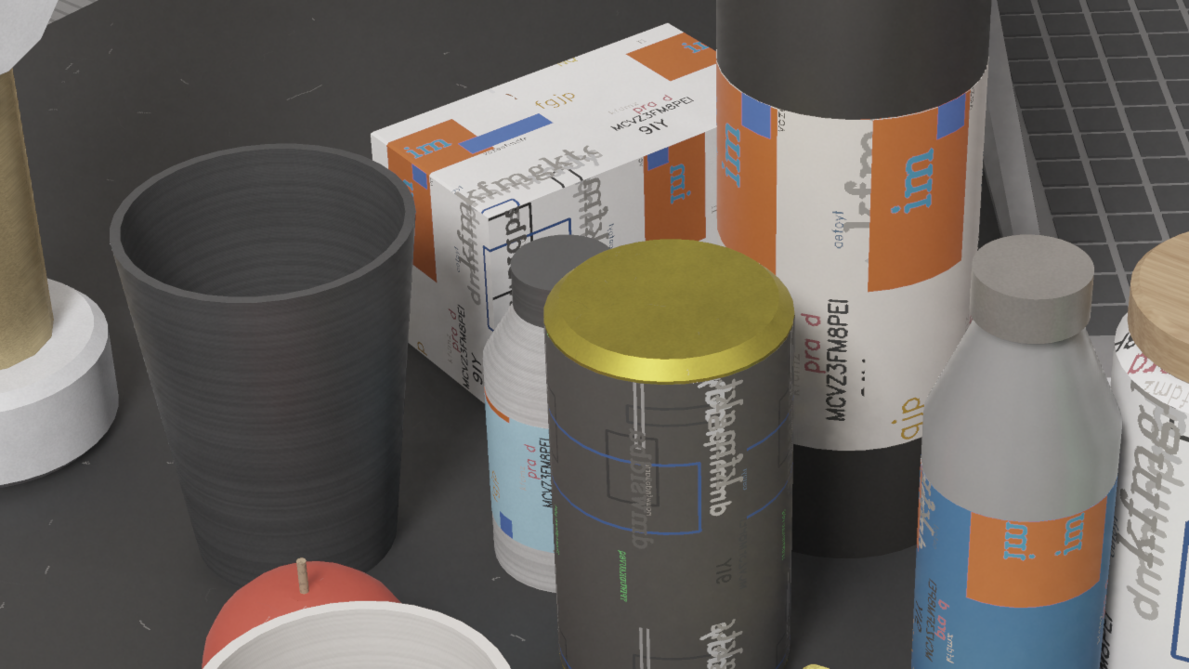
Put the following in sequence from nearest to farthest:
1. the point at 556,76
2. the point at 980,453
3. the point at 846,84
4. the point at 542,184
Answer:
the point at 980,453, the point at 846,84, the point at 542,184, the point at 556,76

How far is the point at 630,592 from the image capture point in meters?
0.740

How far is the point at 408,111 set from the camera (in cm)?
106.3

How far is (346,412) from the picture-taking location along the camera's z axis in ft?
2.565

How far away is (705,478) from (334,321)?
0.116 metres

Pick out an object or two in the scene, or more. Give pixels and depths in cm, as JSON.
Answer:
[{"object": "can", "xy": [672, 458], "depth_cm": 71.3}, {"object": "cup", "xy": [277, 367], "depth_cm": 76.2}]

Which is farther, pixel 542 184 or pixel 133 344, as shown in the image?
pixel 133 344

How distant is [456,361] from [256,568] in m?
0.121

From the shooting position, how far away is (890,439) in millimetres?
804

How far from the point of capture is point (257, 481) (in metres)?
0.790

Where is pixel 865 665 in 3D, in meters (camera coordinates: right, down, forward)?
(0.077, 0.094, 0.786)

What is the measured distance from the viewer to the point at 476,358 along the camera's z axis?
2.922ft

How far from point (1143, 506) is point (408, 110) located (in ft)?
1.410

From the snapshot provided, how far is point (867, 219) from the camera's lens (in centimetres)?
76.0

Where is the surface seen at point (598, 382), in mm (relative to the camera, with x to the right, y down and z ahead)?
(1, 12, 706)

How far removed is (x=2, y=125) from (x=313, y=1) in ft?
1.092

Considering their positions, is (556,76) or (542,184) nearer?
(542,184)

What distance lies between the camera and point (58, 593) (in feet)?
2.701
